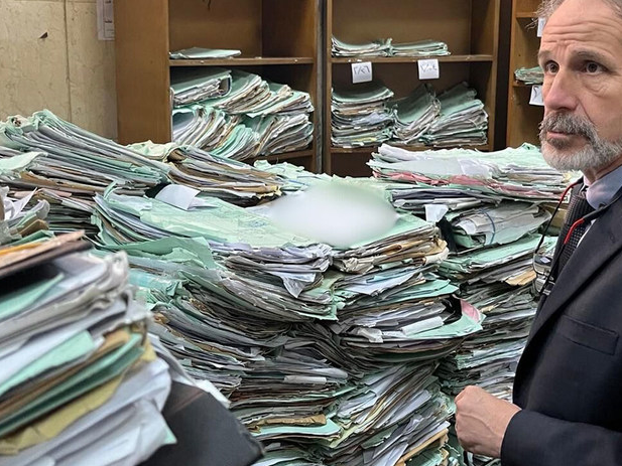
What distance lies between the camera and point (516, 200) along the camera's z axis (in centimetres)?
165

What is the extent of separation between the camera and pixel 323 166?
333 cm

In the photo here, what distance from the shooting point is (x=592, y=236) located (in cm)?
113

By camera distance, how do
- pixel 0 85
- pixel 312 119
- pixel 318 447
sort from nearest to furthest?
pixel 318 447
pixel 0 85
pixel 312 119

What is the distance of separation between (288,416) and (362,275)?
30 cm

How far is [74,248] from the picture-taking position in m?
0.54

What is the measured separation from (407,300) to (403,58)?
2096 millimetres

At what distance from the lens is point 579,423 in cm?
106

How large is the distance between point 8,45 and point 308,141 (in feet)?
4.15

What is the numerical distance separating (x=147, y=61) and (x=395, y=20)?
1475 millimetres

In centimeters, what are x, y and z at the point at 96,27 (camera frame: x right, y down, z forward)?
(-86, -82, 286)

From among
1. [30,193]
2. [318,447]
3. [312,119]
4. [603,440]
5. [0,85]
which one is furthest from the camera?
[312,119]

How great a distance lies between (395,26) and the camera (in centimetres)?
369

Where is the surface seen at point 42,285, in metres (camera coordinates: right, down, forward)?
(-0.19, 0.04, 0.51)

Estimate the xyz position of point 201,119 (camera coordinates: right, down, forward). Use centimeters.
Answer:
(-42, -43, 276)

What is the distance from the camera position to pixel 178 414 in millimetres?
591

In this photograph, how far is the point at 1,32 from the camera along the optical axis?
8.66ft

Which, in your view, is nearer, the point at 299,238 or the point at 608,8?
the point at 608,8

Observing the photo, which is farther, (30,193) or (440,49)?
(440,49)

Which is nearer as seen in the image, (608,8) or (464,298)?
(608,8)

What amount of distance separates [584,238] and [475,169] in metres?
0.59

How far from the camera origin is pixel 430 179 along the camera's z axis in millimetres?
1643

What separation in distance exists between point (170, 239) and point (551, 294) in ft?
2.16
